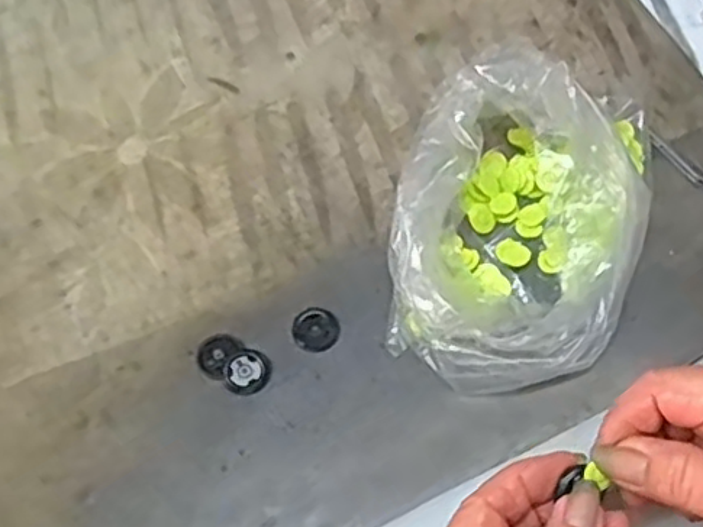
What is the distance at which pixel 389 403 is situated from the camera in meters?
0.36

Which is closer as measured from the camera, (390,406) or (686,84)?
(390,406)

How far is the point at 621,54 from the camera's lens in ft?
1.41

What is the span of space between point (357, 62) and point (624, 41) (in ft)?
0.46

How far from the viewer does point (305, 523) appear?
34.9 cm

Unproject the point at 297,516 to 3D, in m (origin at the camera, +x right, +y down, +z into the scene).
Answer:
(-0.021, 0.107, 0.352)

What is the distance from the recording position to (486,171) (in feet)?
1.33

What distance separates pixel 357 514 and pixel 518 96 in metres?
0.19

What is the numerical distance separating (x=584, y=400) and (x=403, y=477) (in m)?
0.09

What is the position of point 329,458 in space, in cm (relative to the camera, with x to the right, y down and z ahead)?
(-0.8, 8.5, 36.1)

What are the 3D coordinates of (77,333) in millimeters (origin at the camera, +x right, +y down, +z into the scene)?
(-118, 34, 411)

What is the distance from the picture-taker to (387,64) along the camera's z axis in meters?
0.45

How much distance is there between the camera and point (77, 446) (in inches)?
15.19

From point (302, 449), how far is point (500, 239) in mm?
132

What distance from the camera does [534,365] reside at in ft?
1.13

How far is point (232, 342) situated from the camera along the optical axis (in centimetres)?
39.1

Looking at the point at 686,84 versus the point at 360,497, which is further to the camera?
the point at 686,84

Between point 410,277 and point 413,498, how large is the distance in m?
0.09

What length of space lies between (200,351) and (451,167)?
139mm

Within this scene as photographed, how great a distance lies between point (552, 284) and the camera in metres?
0.37
